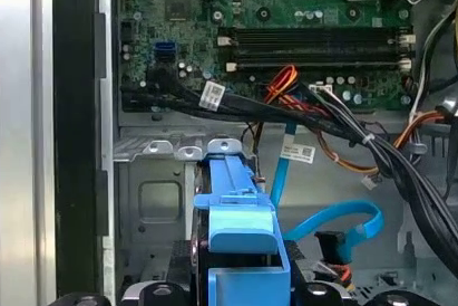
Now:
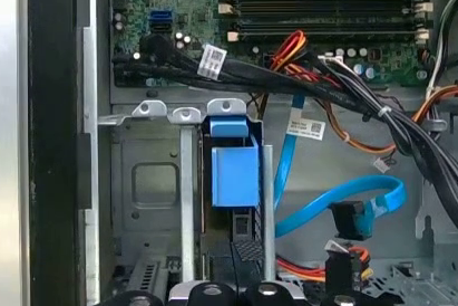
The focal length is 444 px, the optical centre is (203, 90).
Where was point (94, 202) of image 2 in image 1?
[110, 229]
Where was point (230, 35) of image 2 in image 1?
[228, 65]
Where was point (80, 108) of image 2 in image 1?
[98, 148]
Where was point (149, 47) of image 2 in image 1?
[155, 77]
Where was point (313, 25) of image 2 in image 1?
[305, 55]
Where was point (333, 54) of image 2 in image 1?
[323, 82]
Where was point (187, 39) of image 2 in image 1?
[189, 69]
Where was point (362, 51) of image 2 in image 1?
[350, 79]
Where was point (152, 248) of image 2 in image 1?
[157, 259]
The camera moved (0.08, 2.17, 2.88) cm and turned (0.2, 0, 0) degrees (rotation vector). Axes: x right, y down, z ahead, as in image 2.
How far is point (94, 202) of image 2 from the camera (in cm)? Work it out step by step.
Same point in image 1: (110, 229)
Lens distortion: small
Corrected for the turn = (110, 229) rotated by (-0.2, 0, 0) degrees = (110, 231)
Shift in y = 231 - 202 = 29 px
Pixels from centre = 231 - 90 = 141 px
Depth = (focal length * move down - pixels from centre * move ahead) / shift = (444 * 2.17 - 141 * 2.88) / 29 = (963.48 - 406.08) / 29 = 557.4 / 29 = 19.2 cm
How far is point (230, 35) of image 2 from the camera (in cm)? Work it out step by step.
Same point in image 1: (228, 65)
Lens distortion: small
Corrected for the turn = (228, 65) rotated by (-0.2, 0, 0) degrees = (228, 67)
Shift in y = 67 - 35 = 32 px
Pixels from centre = 67 - 90 = -23 px
Depth = (focal length * move down - pixels from centre * move ahead) / shift = (444 * 2.17 - (-23) * 2.88) / 32 = (963.48 - (-66.24)) / 32 = 1029.72 / 32 = 32.2 cm
